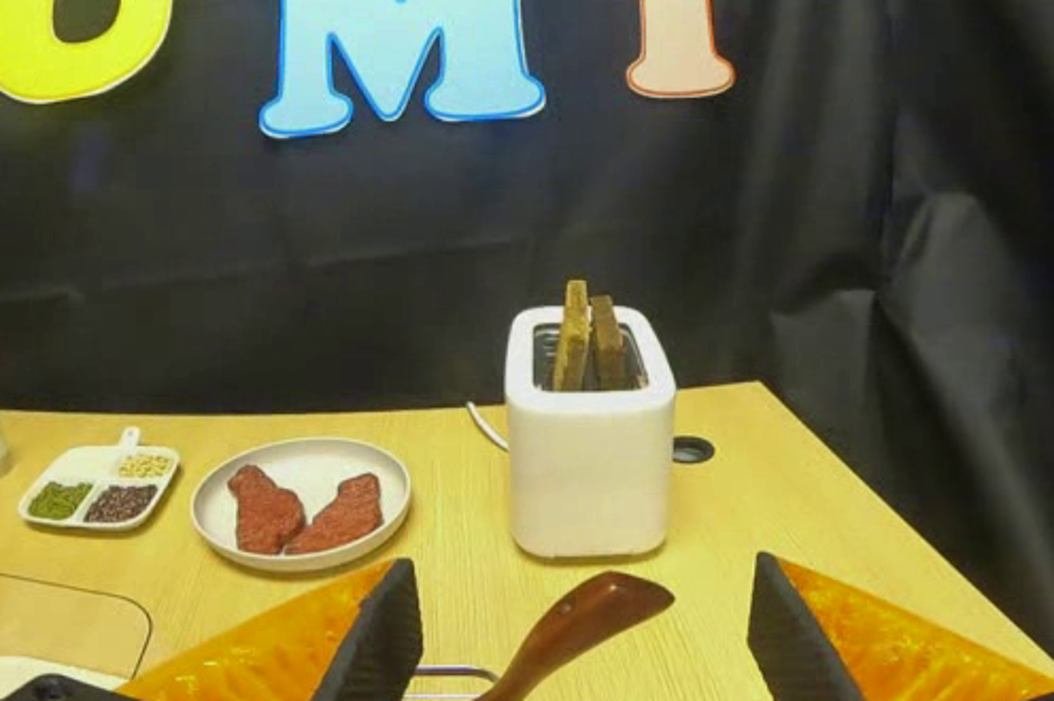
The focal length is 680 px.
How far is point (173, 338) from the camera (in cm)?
79.2
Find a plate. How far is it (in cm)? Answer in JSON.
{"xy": [300, 504], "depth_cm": 53.4}
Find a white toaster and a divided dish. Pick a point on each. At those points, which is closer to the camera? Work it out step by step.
White toaster: pixel (587, 457), depth ≈ 45.5 cm
Divided dish: pixel (96, 493), depth ≈ 51.6 cm
Depths: 45.5 < 51.6
Closer: white toaster
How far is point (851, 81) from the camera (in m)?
0.907
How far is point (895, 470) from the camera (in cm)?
89.7
